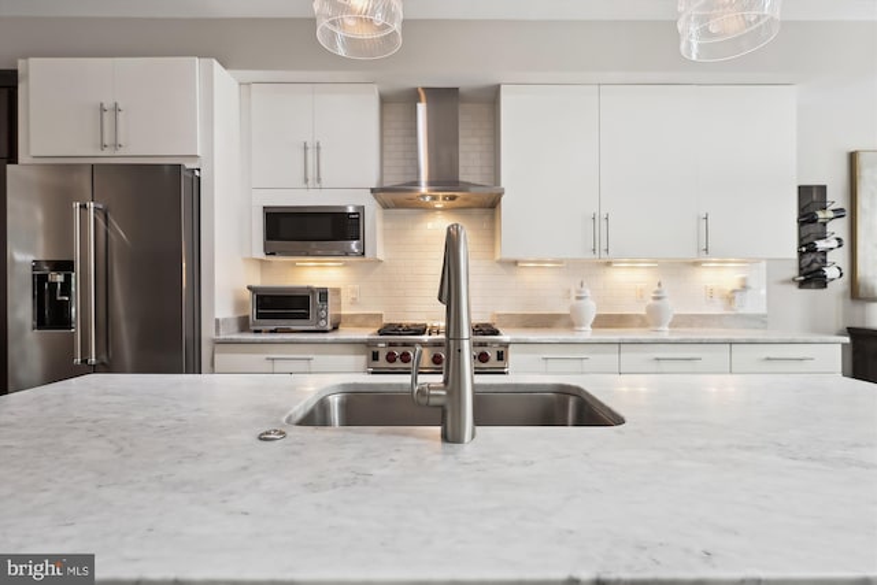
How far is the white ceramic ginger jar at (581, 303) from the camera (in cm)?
329.4
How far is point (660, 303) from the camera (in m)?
3.295
